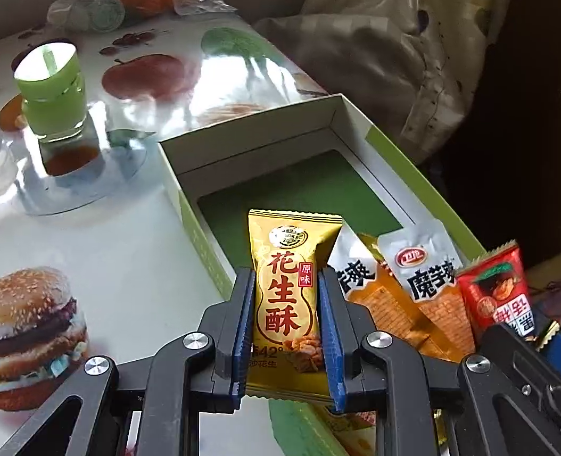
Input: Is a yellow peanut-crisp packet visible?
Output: yes
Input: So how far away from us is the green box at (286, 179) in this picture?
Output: 22 cm
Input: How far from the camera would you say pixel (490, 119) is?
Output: 65 cm
